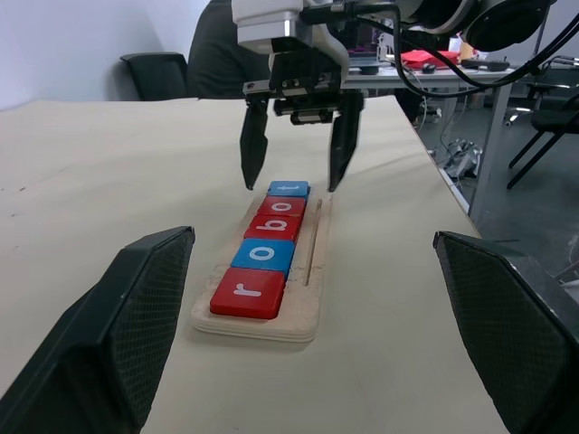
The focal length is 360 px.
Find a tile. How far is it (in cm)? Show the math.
Pixel: (248, 293)
Opposite edges: (216, 290), (282, 296)
Apparent span = sqrt((282 - 216)^2 + (296 - 290)^2) = 66 px
True span: about 3.2 cm
Depth = focal length * true span / apparent span = 360 * 3.2 / 66 = 17.5 cm
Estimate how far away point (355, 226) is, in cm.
25.1
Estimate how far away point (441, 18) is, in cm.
28.9
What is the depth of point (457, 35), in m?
0.321
